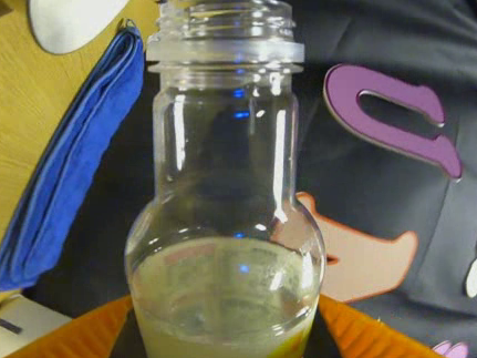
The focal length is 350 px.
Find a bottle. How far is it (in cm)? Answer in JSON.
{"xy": [224, 253], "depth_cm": 8.8}
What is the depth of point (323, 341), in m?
0.101
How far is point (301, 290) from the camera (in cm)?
9.2
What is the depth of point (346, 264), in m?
0.600
